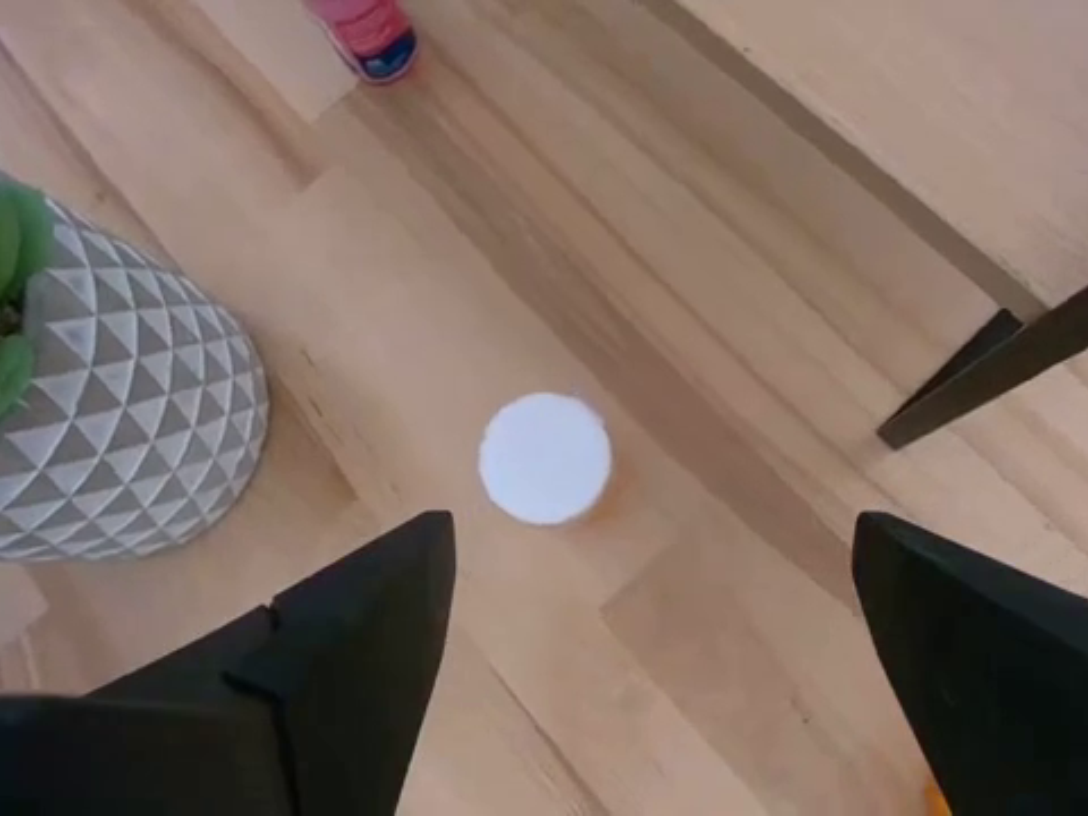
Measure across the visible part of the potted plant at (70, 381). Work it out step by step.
True size ≈ 12.1 cm
Opposite edges: (70, 211), (70, 556)
Apparent size = 556 - 211 = 345 px
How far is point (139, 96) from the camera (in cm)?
38.1
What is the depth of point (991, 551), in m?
0.289
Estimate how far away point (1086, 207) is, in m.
0.163
